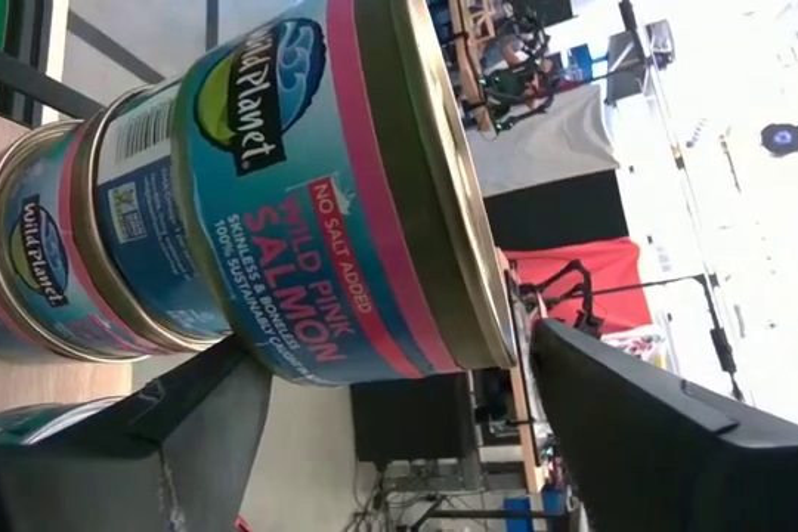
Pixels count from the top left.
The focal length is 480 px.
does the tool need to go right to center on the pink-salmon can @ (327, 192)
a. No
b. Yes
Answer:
a
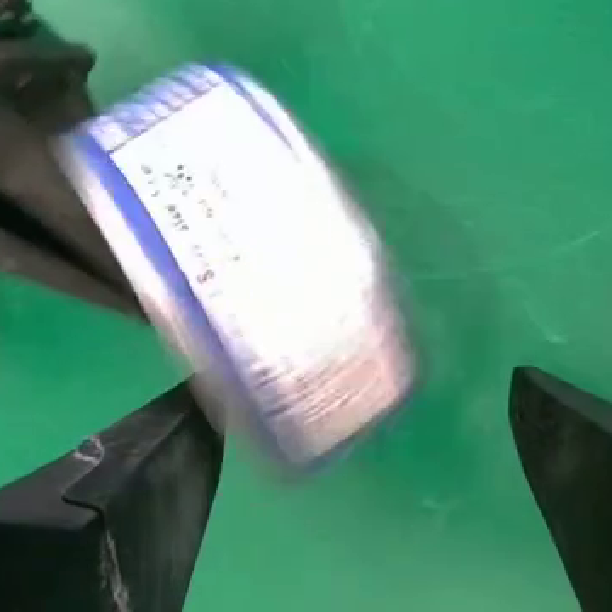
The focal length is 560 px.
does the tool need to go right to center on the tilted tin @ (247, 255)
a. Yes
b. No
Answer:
b
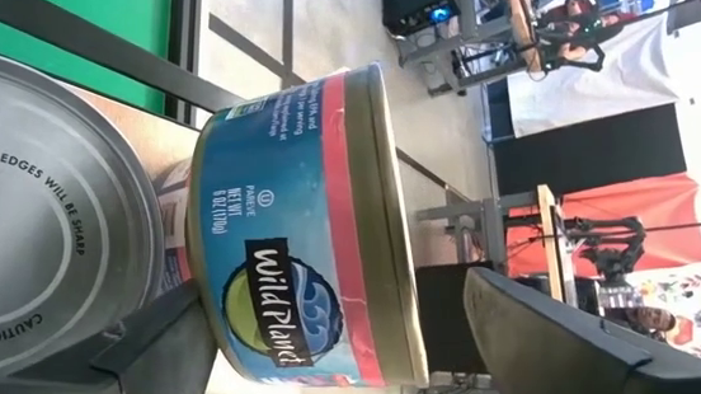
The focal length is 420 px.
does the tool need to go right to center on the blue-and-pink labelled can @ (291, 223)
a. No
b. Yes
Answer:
a
